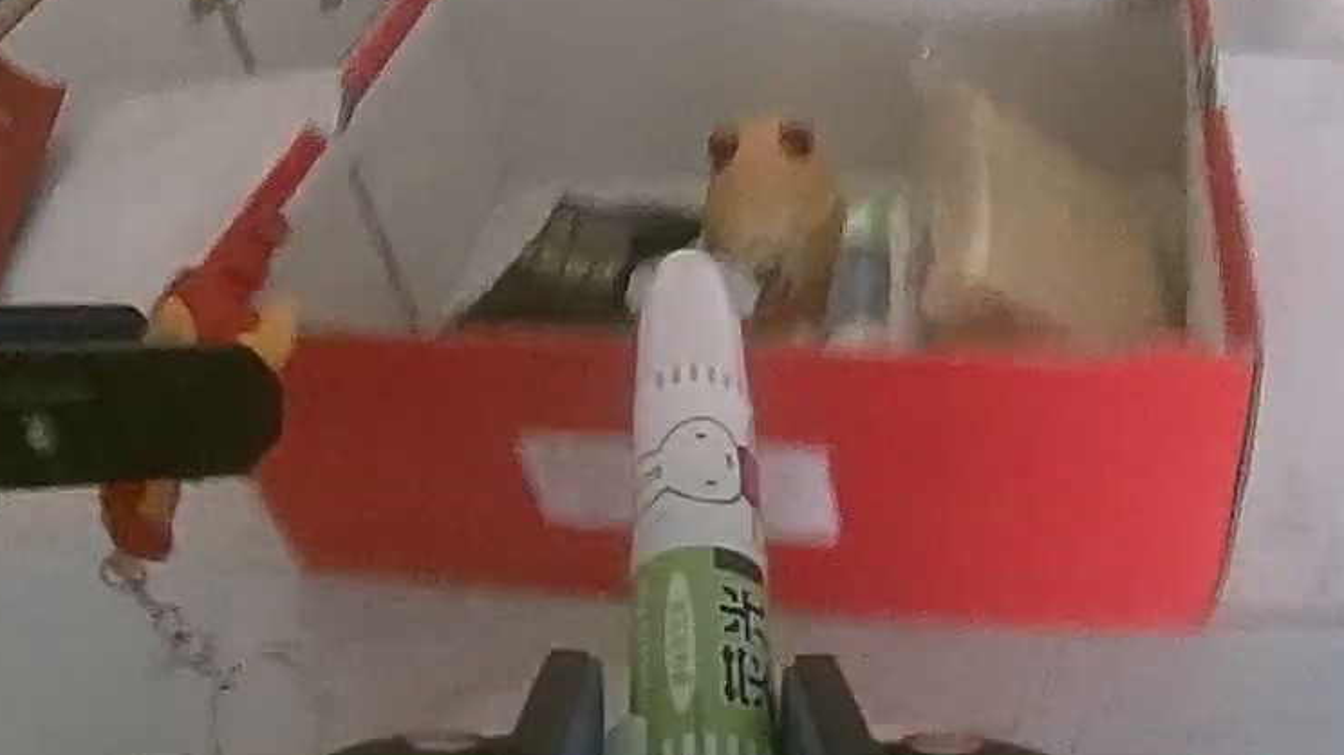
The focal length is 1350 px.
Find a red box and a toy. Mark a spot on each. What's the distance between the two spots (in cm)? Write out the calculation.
Red box: pixel (929, 484), depth: about 31.3 cm
Toy: pixel (770, 206), depth: about 40.6 cm
Difference in the image plane: about 8.3 cm
Depth difference = 40.6 - 31.3 = 9.3 cm
Total distance = sqrt(difference in the image plane^2 + depth difference^2) = sqrt(8.3^2 + 9.3^2) = 12.5 cm
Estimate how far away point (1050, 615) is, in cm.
34.5
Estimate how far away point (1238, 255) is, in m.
0.29
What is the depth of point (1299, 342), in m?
0.40
